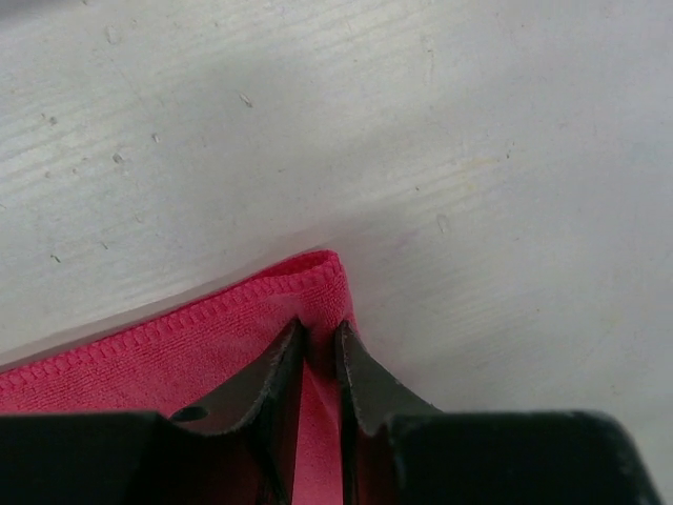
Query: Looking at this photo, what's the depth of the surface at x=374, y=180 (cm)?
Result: 14.2
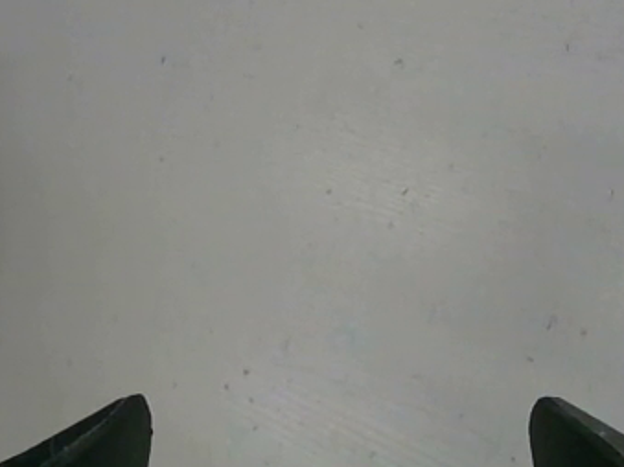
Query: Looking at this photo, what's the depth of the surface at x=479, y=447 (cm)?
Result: 34.0
